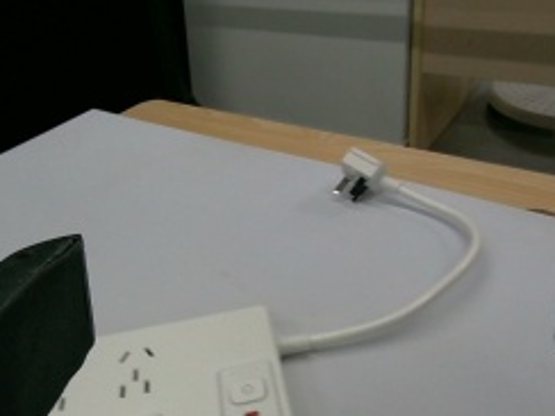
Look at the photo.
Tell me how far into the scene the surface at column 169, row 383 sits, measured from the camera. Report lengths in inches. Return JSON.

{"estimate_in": 10.0}

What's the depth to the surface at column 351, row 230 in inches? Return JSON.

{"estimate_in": 15.1}

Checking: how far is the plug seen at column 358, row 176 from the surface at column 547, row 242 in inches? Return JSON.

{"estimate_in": 5.8}

